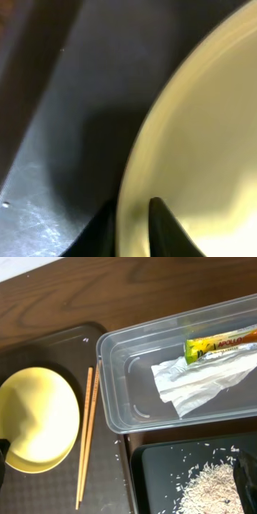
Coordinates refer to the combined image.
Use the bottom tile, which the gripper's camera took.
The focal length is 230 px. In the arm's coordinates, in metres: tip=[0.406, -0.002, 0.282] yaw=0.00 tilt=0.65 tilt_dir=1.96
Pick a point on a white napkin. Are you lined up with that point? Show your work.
White napkin: pixel (204, 380)
Going straight down, the gripper lands at: (167, 434)
Gap right in the image ≈ 0.057 m
Gap up in the image ≈ 0.079 m
Image right, in the arm's axes = (cos(yaw), sin(yaw)) = (cos(0.00), sin(0.00)) = (1.000, 0.000)
Image up, in the arm's axes = (-sin(yaw), cos(yaw)) = (0.000, 1.000)
Move = gap right × image right + gap up × image up = 0.057 × (1.000, 0.000) + 0.079 × (0.000, 1.000) = (0.057, 0.079) m
New position = tip + move = (0.406, -0.002) + (0.057, 0.079) = (0.463, 0.077) m
Distance to move = √(0.057² + 0.079²) = 0.097 m
Lined up (within 0.02 m)? 0.097 ≥ 0.02, so no
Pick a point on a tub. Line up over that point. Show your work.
Tub: pixel (126, 399)
Going straight down, the gripper lands at: (167, 434)
Gap right in the image ≈ -0.065 m
Gap up in the image ≈ 0.056 m
Image right, in the arm's axes = (cos(yaw), sin(yaw)) = (cos(0.00), sin(0.00)) = (1.000, 0.000)
Image up, in the arm's axes = (-sin(yaw), cos(yaw)) = (0.000, 1.000)
Move = gap right × image right + gap up × image up = -0.065 × (1.000, 0.000) + 0.056 × (0.000, 1.000) = (-0.065, 0.056) m
New position = tip + move = (0.406, -0.002) + (-0.065, 0.056) = (0.341, 0.054) m
Distance to move = √((-0.065)² + 0.056²) = 0.086 m
Lined up to begin with (within 0.02 m)? 0.086 ≥ 0.02, so no
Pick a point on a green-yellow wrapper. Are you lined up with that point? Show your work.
Green-yellow wrapper: pixel (237, 340)
Going straight down, the gripper lands at: (167, 434)
Gap right in the image ≈ 0.102 m
Gap up in the image ≈ 0.133 m
Image right, in the arm's axes = (cos(yaw), sin(yaw)) = (cos(0.00), sin(0.00)) = (1.000, 0.000)
Image up, in the arm's axes = (-sin(yaw), cos(yaw)) = (0.000, 1.000)
Move = gap right × image right + gap up × image up = 0.102 × (1.000, 0.000) + 0.133 × (0.000, 1.000) = (0.102, 0.133) m
New position = tip + move = (0.406, -0.002) + (0.102, 0.133) = (0.508, 0.131) m
Distance to move = √(0.102² + 0.133²) = 0.168 m
Lined up (within 0.02 m)? 0.168 ≥ 0.02, so no
